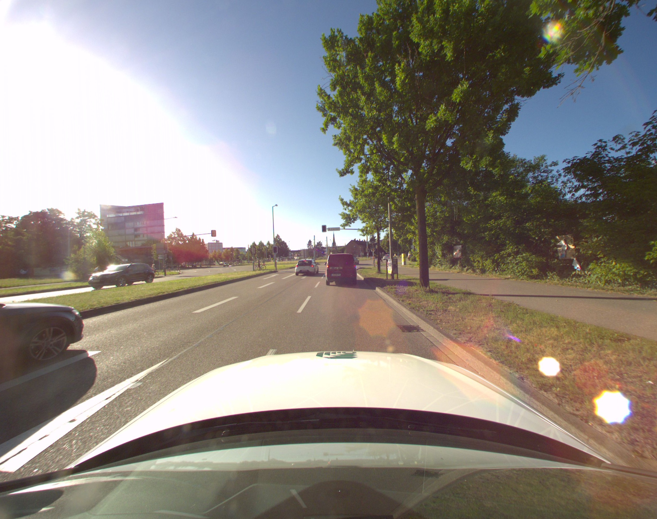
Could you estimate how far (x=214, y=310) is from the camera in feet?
24.5

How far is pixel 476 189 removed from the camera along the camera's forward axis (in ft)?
28.4

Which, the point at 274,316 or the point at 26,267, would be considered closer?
the point at 274,316

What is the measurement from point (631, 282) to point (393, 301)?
6.68 meters

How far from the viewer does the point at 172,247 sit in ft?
252

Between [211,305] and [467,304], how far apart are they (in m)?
7.98

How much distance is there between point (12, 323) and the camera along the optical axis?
3.41 meters

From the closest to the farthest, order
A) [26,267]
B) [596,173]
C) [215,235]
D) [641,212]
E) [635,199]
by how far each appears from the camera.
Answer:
[635,199] < [641,212] < [596,173] < [215,235] < [26,267]

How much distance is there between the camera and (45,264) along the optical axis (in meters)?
53.4

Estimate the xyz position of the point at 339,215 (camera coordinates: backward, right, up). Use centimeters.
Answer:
(-2168, 58, 372)

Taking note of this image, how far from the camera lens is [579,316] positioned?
5.17 m

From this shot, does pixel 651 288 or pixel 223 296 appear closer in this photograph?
pixel 651 288

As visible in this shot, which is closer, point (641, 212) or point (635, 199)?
point (635, 199)

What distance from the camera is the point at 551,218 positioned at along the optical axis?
31.8 ft

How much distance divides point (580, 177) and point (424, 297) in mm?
6423

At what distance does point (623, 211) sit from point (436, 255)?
1336 cm

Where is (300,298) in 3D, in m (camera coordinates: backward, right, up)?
(-9.41, -1.25, -1.52)

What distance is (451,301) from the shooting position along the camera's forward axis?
7.40m

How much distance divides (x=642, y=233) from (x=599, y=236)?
2.95 ft

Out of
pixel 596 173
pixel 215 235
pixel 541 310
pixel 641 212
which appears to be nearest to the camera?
pixel 541 310

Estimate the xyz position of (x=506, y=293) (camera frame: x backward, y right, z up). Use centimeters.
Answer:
(-800, 564, -113)

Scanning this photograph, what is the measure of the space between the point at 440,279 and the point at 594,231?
244 inches

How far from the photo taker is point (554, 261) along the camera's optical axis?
9321mm
